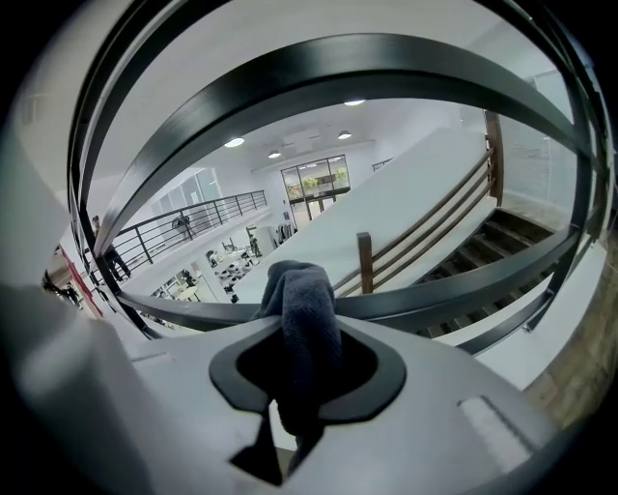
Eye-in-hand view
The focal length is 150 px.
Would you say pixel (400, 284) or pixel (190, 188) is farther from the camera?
pixel (190, 188)
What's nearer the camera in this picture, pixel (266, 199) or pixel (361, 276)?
pixel (361, 276)
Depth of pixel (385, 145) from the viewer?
4.46 m
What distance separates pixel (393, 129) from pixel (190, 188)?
7.52 m
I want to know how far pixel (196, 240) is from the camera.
3.15 m
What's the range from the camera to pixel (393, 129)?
3.50 m
